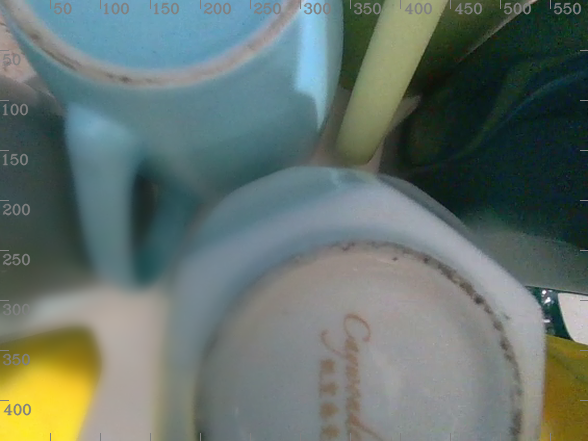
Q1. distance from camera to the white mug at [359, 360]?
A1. Approximately 57 mm.

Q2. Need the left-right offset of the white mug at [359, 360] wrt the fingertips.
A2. Right 9 mm.

